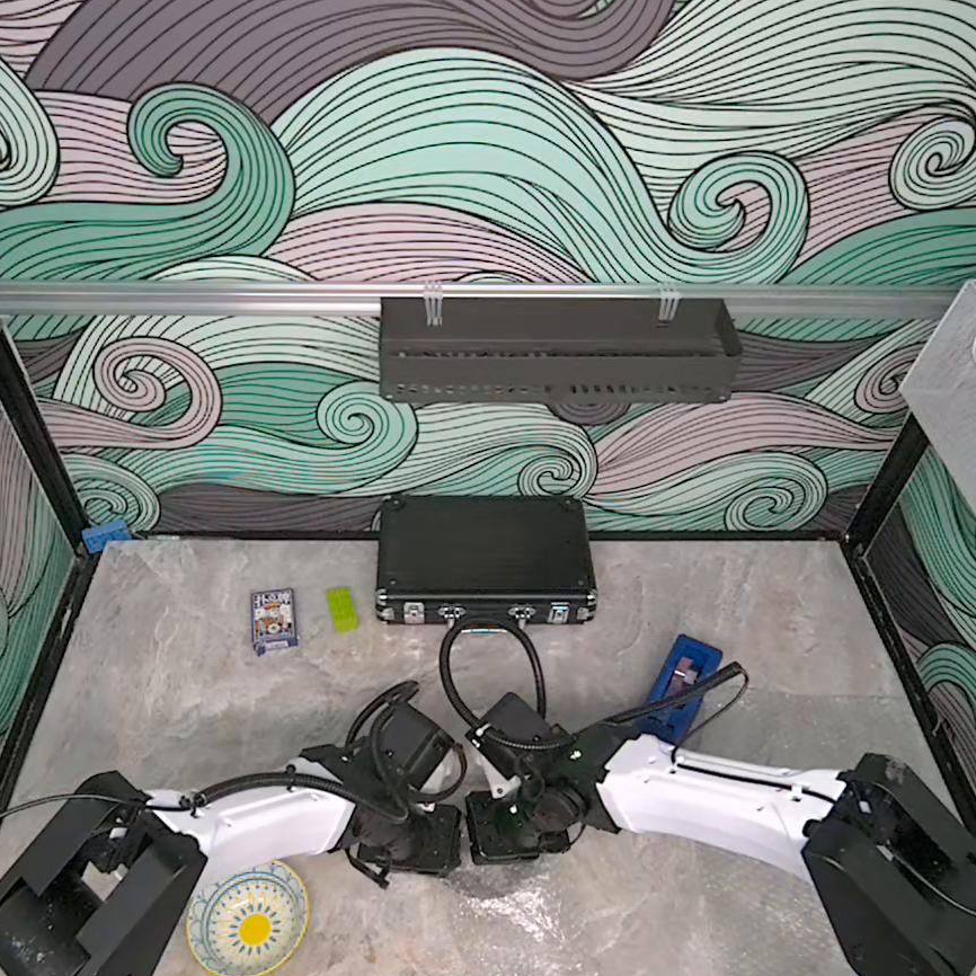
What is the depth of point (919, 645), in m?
1.142
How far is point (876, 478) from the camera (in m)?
1.201
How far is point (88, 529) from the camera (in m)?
1.252
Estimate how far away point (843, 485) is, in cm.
122.0
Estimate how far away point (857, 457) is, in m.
1.179
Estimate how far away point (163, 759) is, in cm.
100.1
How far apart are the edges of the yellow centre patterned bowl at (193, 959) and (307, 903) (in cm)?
12.1
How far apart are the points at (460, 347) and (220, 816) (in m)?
0.655
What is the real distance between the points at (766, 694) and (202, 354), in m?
0.846
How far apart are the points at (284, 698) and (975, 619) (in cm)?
87.9
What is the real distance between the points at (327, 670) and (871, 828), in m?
0.704
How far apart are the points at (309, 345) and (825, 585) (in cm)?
79.8
